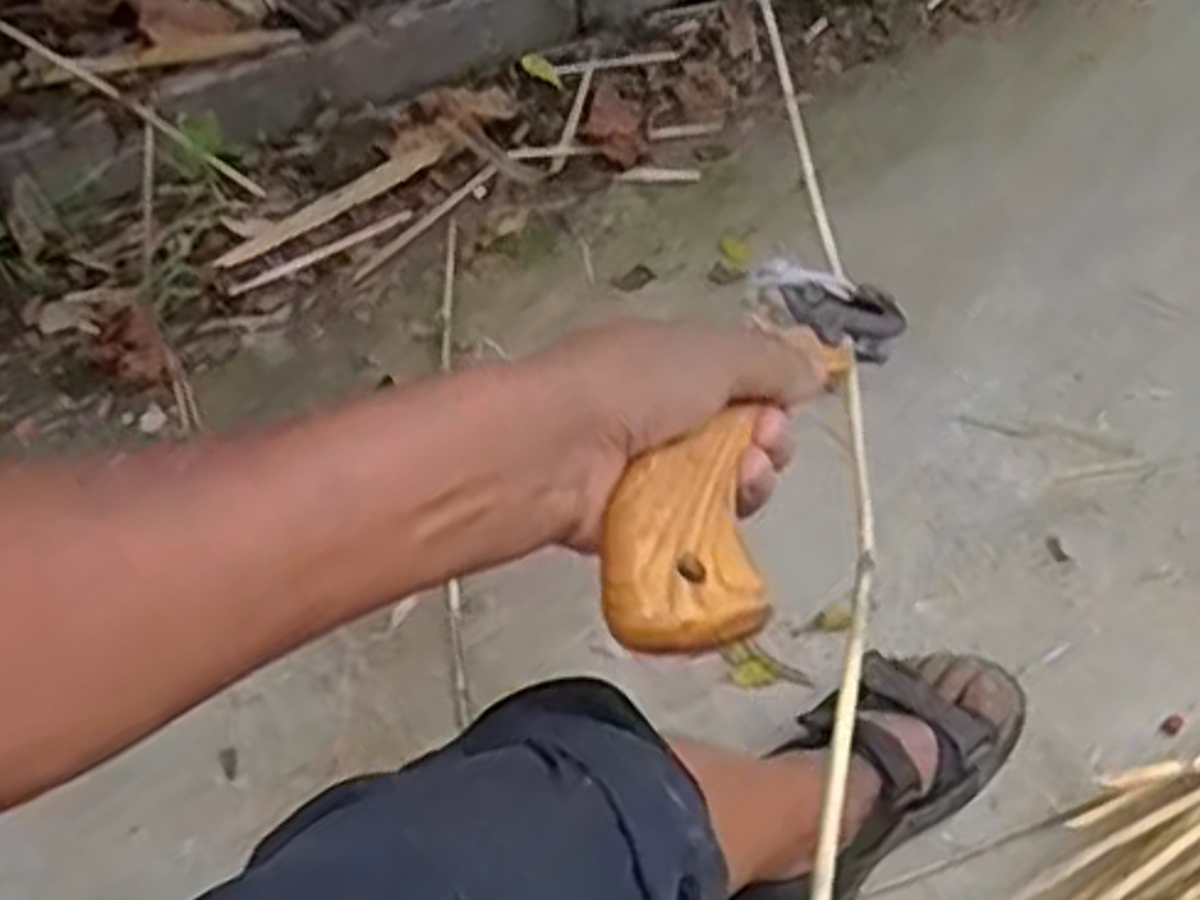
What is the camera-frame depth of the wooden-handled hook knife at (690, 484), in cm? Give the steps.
Opposite edges: (824, 274), (645, 655)
Physical size parallel to the image plane ≈ 14.8 cm
Size in the image = √((824 - 645)² + (655 - 274)²) = 421 px
Focal length ≈ 1380 px
Depth = focal length · physical size / size in the image = 1380 · 14.8 / 421 = 48.5 cm
